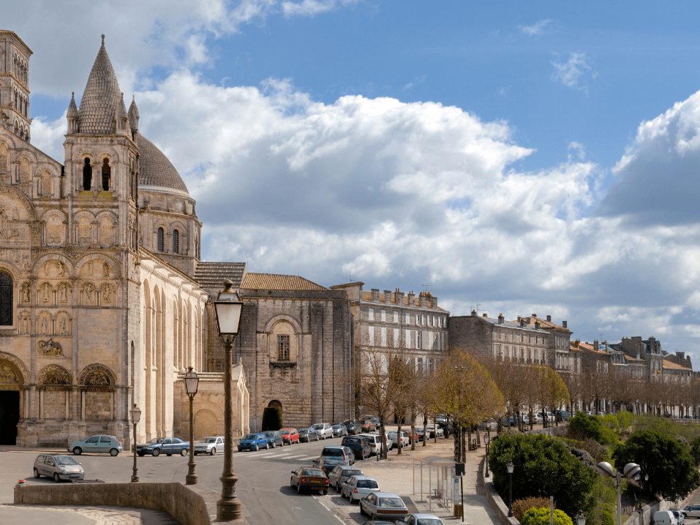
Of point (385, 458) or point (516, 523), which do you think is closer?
point (516, 523)

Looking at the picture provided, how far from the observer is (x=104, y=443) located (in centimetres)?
5472

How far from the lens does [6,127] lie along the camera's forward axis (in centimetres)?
5984

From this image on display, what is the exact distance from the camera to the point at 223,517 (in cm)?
1669

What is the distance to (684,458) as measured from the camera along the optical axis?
67.5 meters

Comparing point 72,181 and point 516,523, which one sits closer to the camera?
point 516,523

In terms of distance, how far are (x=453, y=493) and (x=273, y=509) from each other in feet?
26.0

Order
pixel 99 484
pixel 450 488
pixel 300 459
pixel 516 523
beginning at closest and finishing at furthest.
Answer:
pixel 99 484, pixel 516 523, pixel 450 488, pixel 300 459

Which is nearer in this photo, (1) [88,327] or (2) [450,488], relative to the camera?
(2) [450,488]

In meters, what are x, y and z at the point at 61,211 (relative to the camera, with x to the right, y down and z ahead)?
(-16.58, -2.92, 59.42)

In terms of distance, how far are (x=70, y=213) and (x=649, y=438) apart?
39.3 meters

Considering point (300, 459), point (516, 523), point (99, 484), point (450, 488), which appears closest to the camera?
point (99, 484)

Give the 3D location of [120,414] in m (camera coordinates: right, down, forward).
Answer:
(-12.83, 8.52, 57.87)

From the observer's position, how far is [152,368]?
64.6 meters

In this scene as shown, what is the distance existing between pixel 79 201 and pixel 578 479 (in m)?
31.8

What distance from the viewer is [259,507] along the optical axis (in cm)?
3527

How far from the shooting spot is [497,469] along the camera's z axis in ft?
153

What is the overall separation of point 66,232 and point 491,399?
2798 cm

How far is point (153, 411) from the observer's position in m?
63.9

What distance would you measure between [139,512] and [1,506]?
23.8 feet

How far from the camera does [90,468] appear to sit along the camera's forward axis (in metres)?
46.7

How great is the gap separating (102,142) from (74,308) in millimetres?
9728

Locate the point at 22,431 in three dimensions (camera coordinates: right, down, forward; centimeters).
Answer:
(-1821, 941, 5754)
